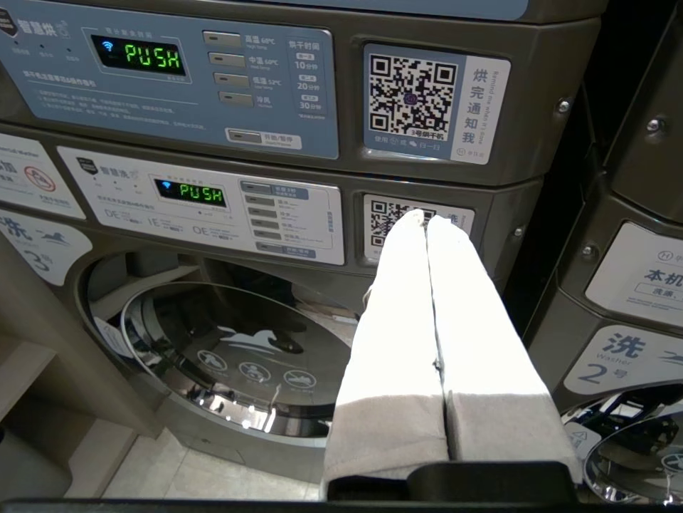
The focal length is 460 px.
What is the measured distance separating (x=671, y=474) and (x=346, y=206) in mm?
664

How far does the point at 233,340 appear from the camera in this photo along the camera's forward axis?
708 millimetres

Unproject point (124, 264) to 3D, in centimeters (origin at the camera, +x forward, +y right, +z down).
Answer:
(61.3, -27.1, 1.0)

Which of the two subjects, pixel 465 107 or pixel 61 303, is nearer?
pixel 465 107

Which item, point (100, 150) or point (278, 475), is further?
point (278, 475)

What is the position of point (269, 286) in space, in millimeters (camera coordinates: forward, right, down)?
(569, -84, 36)

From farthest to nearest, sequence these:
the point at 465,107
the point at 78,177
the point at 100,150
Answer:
the point at 78,177, the point at 100,150, the point at 465,107

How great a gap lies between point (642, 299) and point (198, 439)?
101.3cm

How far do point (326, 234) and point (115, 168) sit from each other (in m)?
0.205

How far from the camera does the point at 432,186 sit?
387 millimetres

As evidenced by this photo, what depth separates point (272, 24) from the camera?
12.23 inches

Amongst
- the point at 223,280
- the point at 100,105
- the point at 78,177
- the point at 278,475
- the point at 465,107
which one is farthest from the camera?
the point at 278,475

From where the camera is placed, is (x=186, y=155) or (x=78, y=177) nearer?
(x=186, y=155)

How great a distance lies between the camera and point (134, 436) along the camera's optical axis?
1.233 meters

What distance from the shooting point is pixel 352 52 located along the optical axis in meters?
0.314

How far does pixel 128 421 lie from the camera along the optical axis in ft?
3.843

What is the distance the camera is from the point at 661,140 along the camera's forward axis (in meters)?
0.313

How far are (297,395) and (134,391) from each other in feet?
1.426

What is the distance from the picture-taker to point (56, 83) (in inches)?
15.60

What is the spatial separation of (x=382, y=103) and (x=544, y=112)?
0.118 meters

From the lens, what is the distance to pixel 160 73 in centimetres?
36.1

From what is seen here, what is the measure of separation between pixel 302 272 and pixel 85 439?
3.348ft

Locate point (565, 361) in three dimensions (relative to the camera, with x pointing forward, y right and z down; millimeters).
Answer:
(516, 259, 121)
